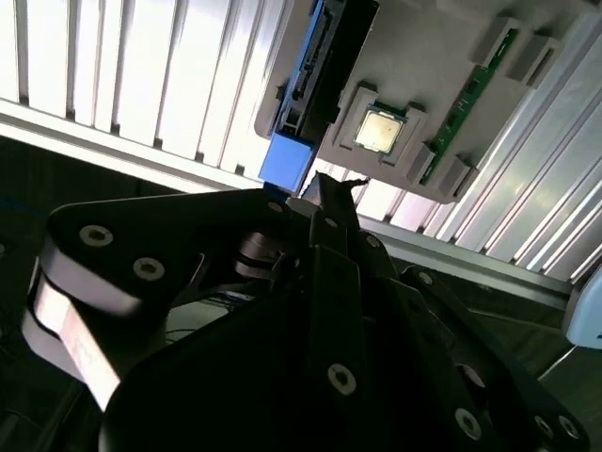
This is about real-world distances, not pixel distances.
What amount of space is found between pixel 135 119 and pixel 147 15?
0.087m

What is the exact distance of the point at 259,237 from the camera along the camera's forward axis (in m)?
0.109

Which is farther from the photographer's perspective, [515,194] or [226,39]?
[515,194]

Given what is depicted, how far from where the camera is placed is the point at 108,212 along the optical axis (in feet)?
0.275

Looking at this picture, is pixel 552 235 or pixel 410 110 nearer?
pixel 410 110

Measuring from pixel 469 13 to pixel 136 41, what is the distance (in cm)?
26.4

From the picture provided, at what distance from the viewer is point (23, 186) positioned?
131.2cm

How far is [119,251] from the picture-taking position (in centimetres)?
7.6

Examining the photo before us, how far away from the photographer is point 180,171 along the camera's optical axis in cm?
36.5

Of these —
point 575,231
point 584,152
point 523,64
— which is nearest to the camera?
point 523,64

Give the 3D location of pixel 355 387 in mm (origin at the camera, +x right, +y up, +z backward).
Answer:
(10, -28, -64)

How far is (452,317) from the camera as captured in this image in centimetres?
10.7

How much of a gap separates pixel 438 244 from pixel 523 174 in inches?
4.18

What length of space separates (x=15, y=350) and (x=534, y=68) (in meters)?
2.161

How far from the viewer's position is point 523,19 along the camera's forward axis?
0.283m

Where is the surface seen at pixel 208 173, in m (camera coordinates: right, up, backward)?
(-0.090, 0.049, -0.364)

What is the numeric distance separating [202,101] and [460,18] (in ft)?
0.719

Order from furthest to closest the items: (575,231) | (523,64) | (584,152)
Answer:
(575,231)
(584,152)
(523,64)

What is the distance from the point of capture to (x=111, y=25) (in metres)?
0.294

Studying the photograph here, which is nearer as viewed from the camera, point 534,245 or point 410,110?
point 410,110

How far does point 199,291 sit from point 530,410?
0.084 metres

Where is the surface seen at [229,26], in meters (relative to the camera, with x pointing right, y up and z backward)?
(-0.056, 0.157, -0.295)

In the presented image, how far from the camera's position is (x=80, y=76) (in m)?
0.316
